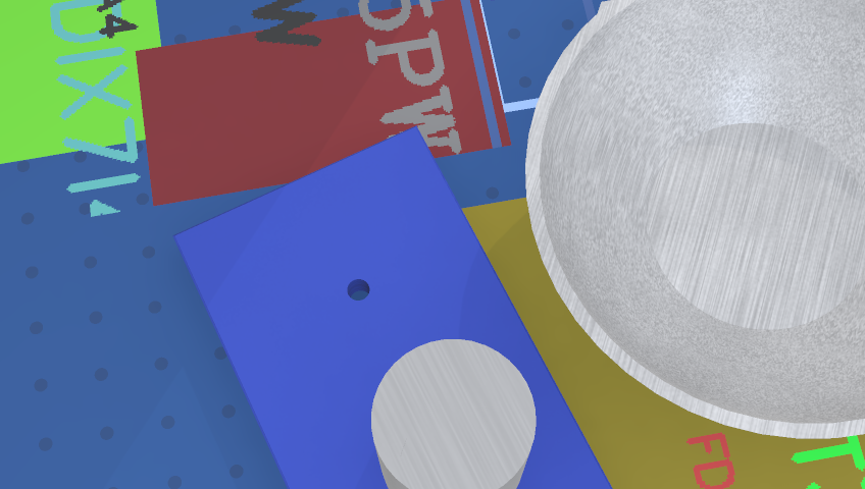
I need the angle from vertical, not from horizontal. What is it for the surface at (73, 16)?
90 degrees

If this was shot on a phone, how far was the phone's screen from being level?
20 degrees

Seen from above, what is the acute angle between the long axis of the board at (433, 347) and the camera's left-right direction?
64 degrees

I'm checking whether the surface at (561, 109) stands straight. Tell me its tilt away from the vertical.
32 degrees

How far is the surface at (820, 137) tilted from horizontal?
35 degrees

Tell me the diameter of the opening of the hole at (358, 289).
5 mm

